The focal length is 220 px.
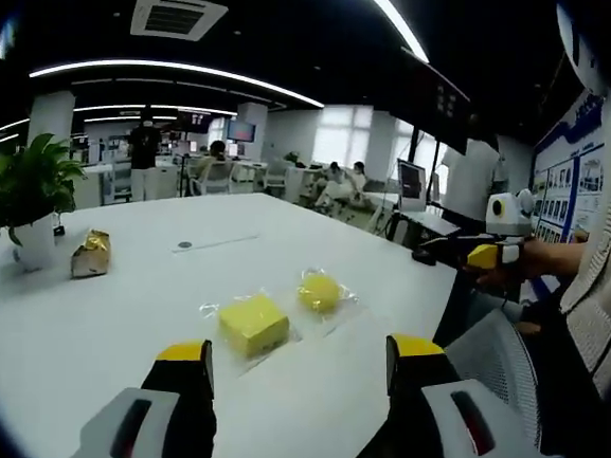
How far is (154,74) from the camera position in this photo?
3081 mm

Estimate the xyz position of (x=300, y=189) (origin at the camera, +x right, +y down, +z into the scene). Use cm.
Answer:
(-10.9, -82.1, 465.6)

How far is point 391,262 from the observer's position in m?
0.672

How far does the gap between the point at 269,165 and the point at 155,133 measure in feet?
7.398

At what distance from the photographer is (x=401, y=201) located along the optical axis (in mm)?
947

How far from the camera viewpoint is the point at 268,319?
0.300 meters

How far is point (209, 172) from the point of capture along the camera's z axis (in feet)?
8.584

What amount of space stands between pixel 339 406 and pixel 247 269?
1.194ft

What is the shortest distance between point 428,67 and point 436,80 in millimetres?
81

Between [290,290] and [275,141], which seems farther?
[275,141]

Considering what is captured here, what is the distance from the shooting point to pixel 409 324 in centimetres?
38.9

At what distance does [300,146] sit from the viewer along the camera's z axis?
6043mm

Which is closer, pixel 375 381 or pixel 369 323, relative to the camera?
pixel 375 381

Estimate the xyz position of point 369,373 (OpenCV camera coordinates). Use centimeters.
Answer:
(9.5, 21.1, 26.9)

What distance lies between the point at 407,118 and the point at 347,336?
857 mm

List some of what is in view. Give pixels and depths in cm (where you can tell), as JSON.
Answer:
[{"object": "white bench", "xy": [84, 332]}, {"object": "square yellow block", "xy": [252, 323], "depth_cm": 28.7}]

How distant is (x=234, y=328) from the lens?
10.66 inches

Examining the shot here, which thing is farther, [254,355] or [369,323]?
[369,323]
